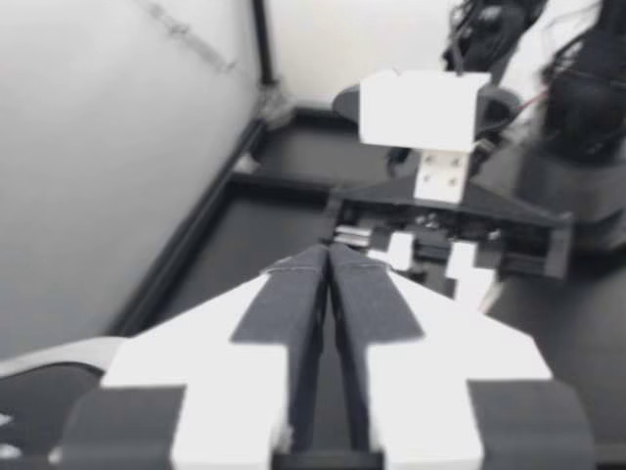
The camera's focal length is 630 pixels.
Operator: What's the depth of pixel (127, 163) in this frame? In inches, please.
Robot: I'd estimate 22.4 inches.
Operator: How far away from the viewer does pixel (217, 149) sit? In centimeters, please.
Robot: I'd say 71.6 centimeters.
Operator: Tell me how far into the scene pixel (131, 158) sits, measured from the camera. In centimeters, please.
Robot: Roughly 57.4 centimeters from the viewpoint.
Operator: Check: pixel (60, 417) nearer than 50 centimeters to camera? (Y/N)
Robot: Y
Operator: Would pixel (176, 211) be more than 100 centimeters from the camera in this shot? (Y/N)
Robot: N
